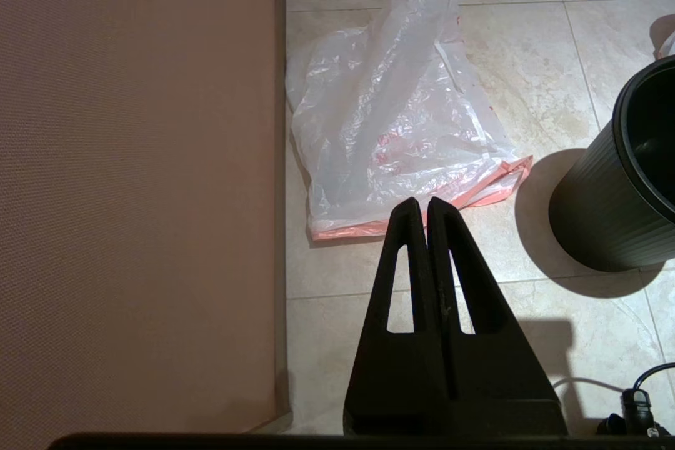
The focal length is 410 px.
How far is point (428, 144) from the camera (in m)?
0.76
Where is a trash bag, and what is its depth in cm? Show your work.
Pixel: (399, 133)
Endpoints: (295, 143), (482, 90)
Size in pixels = sqrt((482 - 295)^2 + (143 - 90)^2) = 194 px
Actual size: about 37.2 cm
Distance from the camera = focal length * actual size / size in pixels = 410 * 37.2 / 194 = 78.6 cm
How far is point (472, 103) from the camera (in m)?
0.78
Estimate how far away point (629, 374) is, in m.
0.65
